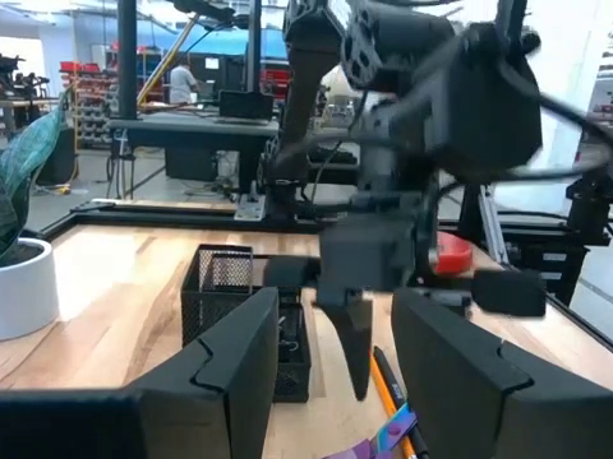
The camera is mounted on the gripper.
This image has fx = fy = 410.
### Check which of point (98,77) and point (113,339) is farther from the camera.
point (98,77)

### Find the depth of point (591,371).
41.1 cm

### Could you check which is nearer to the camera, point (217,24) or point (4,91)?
point (217,24)

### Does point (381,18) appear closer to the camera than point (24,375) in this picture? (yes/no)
yes

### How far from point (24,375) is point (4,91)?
400.8 cm

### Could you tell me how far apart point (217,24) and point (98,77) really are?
277.8 cm

